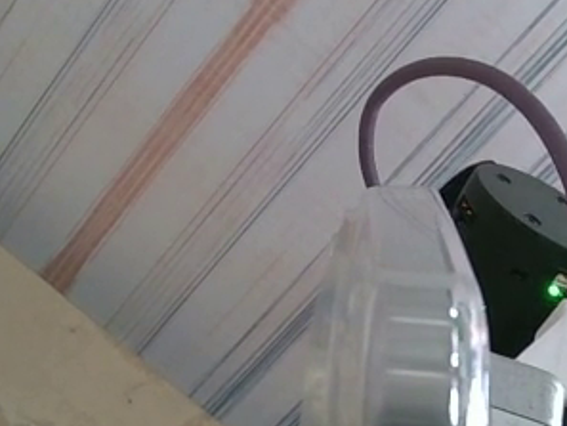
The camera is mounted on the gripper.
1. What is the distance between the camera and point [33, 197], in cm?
81.2 centimeters
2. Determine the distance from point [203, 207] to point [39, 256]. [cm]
19.5 centimeters
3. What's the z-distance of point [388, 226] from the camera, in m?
0.086 meters
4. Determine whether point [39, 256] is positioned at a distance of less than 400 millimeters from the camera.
no
